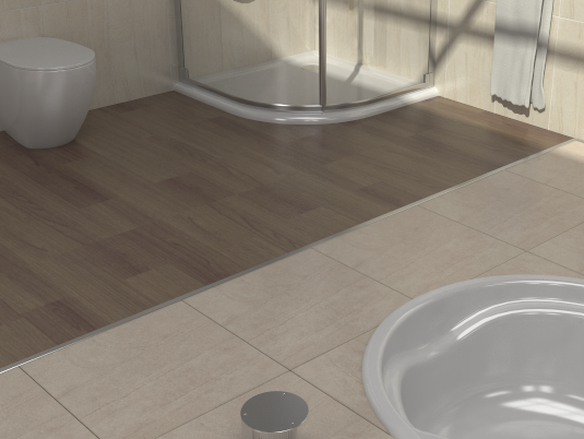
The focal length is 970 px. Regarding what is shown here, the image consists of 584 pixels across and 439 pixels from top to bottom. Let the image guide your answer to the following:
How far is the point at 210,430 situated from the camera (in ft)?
7.61

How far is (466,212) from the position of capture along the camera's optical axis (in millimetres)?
3389

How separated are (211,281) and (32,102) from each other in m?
1.28

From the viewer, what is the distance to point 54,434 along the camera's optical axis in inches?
91.7

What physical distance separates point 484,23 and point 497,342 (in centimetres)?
185

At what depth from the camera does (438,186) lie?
3.61 meters

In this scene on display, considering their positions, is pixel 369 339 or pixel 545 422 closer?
pixel 369 339

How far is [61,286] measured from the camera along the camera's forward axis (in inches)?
117

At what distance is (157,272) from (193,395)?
26.4 inches

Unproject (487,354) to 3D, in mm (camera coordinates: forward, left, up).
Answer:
(2924, -595, -411)

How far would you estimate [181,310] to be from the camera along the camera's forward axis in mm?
2825

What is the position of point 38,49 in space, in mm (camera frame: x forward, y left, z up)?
(3946, 1007, 680)

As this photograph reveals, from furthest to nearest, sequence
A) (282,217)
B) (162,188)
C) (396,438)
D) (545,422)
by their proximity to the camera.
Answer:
(162,188) → (282,217) → (545,422) → (396,438)

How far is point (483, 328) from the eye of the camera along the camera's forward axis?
2.88m

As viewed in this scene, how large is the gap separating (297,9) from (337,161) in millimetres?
711

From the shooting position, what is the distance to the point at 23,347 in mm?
2671

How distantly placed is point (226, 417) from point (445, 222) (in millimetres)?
1267

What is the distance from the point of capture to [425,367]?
2.79m

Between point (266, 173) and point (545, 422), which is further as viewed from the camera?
point (266, 173)

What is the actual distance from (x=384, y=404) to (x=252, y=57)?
7.36 feet

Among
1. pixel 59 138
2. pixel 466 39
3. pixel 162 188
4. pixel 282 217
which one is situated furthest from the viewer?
pixel 466 39

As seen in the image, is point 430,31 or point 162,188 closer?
point 162,188

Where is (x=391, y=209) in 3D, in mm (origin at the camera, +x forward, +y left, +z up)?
(3427, -353, 37)
